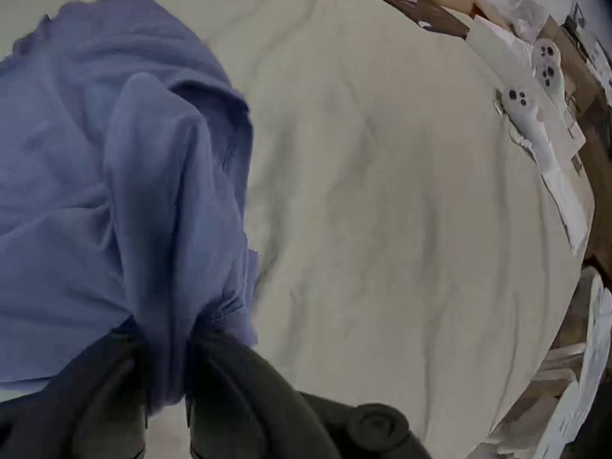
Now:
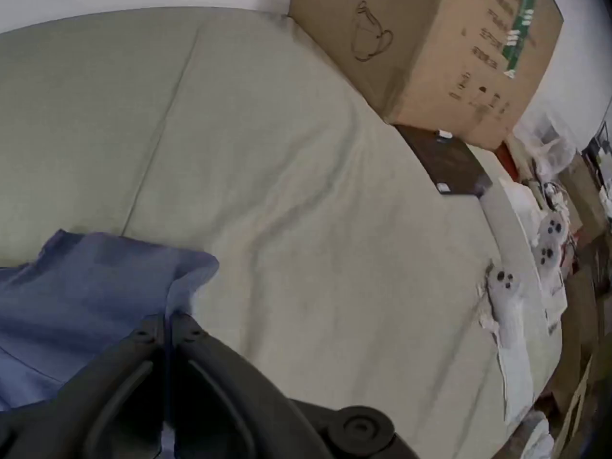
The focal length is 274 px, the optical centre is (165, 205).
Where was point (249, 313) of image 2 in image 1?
[266, 118]
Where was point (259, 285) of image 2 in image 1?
[267, 92]
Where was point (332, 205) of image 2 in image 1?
[317, 30]
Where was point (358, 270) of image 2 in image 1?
[367, 74]
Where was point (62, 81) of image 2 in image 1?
[20, 21]
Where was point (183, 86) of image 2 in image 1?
out of view
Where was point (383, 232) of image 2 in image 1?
[379, 48]
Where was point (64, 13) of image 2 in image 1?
out of view
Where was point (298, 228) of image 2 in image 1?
[288, 47]
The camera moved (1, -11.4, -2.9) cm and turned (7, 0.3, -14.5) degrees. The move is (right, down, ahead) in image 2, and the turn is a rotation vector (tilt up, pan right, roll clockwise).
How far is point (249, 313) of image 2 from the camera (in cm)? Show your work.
In image 1: (266, 118)
Lens distortion: too large to triangulate
Depth by eye ≈ 21.9 cm
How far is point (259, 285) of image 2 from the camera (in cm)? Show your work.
In image 1: (267, 92)
Lens distortion: too large to triangulate
Depth by eye ≈ 23.3 cm
